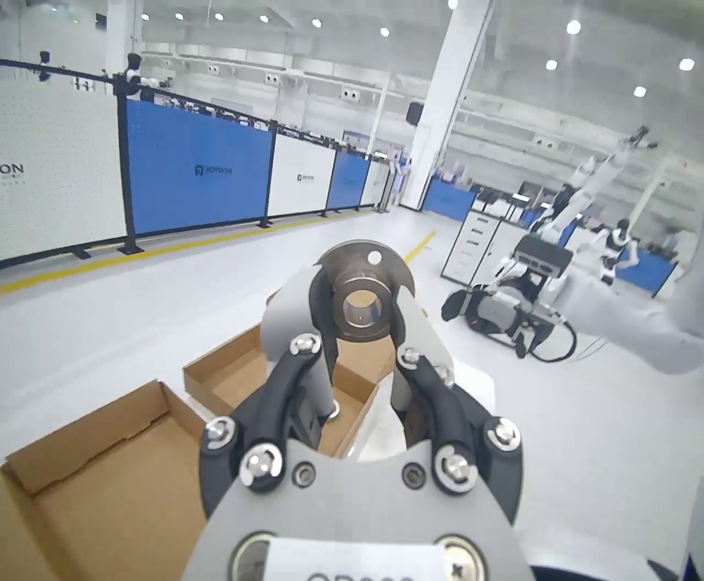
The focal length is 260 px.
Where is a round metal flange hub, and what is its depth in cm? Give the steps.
Position in the image: (365, 273)
Endpoints: (357, 239), (383, 337)
Size in pixels = √((383 − 357)² + (337 − 239)²) = 101 px
Physical size ≈ 5.3 cm
Distance = focal length × physical size ÷ size in pixels = 260 × 5.3 ÷ 101 = 13.6 cm
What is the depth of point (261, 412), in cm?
7.3
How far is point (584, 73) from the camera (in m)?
4.684
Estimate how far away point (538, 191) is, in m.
5.836
